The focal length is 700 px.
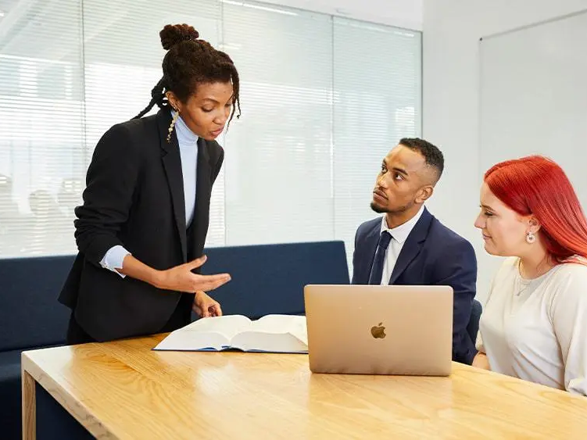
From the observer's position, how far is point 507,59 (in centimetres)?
491

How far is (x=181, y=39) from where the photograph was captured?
2118mm

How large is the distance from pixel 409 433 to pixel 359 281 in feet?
4.66

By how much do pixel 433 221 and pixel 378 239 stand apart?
9.7 inches

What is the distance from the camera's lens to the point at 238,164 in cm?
464

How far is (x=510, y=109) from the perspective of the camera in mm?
4898

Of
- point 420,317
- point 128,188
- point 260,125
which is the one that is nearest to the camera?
point 420,317

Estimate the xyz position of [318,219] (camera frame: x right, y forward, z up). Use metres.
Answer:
(0.18, 5.04, 0.01)

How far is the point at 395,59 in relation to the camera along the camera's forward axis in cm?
544

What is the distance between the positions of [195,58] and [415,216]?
102 cm

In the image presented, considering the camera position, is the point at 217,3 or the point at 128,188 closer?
the point at 128,188

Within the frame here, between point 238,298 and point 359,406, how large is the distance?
9.08ft

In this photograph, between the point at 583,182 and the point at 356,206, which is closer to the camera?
the point at 583,182

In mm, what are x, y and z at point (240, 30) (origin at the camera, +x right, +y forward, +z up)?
(-350, 4622, 1252)

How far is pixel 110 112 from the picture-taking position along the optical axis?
413 cm

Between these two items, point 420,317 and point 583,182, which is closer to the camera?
point 420,317

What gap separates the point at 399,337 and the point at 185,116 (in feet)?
3.03

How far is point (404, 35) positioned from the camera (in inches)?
217

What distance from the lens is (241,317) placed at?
212 centimetres

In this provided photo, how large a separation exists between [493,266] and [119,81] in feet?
9.43

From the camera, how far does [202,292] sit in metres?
2.22

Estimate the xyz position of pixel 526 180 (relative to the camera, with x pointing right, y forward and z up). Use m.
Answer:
(0.63, 1.87, 0.11)

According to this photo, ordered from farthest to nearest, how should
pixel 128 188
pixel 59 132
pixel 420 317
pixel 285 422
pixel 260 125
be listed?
pixel 260 125
pixel 59 132
pixel 128 188
pixel 420 317
pixel 285 422
